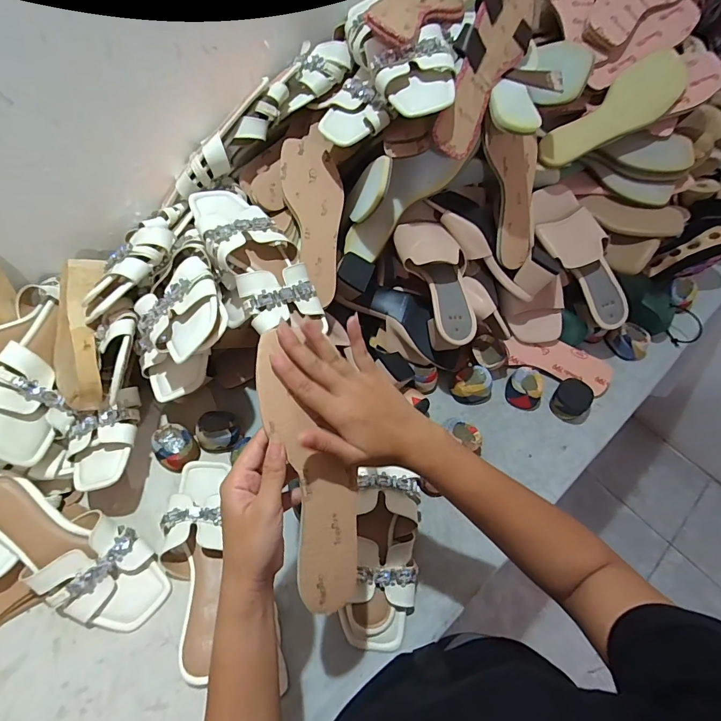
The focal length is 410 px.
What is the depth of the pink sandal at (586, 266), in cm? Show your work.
Endpoints: (534, 192), (624, 323)
Actual span ≈ 24.5 cm
Span in pixels = √((624 − 534)² + (323 − 192)²) = 159 px
Depth = focal length × actual span / span in pixels = 410 × 24.5 / 159 = 63.2 cm
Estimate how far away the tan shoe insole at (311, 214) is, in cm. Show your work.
Endpoints: (286, 139), (329, 304)
Actual span ≈ 23.7 cm
Span in pixels = √((329 − 286)² + (304 − 139)²) = 171 px
Depth = focal length × actual span / span in pixels = 410 × 23.7 / 171 = 56.8 cm
